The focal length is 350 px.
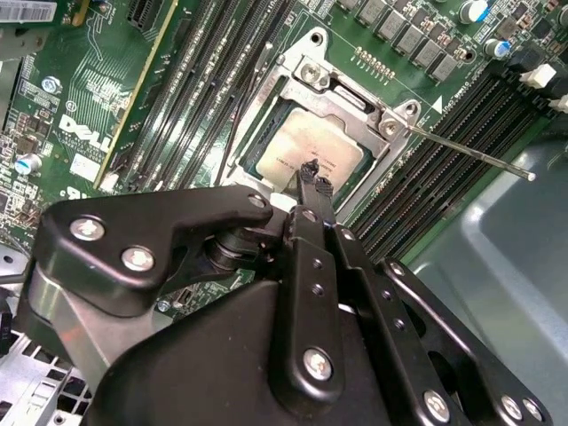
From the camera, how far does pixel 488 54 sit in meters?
0.154

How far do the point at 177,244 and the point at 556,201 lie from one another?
0.165 m

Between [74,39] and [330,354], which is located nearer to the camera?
[330,354]

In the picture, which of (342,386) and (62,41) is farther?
(62,41)

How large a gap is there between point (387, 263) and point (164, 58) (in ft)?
0.386

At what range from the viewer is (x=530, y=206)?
167mm

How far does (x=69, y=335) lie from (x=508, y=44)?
186 millimetres

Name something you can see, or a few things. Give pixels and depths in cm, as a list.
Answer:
- lowered cover (342,84): 16.1 cm
- cpu (297,143): 16.9 cm

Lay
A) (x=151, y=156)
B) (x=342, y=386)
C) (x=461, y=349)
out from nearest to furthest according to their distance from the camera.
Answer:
(x=342, y=386) → (x=461, y=349) → (x=151, y=156)

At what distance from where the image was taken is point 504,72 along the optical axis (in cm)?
14.7

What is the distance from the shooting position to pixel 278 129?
16.8cm

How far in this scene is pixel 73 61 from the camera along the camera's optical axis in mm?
157

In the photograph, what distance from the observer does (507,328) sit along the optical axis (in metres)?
0.144

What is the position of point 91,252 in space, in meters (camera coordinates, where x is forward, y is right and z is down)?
(0.065, -0.036, 0.008)

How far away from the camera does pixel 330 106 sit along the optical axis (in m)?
0.160

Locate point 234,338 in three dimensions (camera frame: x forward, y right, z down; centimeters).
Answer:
(6.8, -0.9, 2.5)

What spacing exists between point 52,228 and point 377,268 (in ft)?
0.314

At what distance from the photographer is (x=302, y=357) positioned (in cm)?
6.3
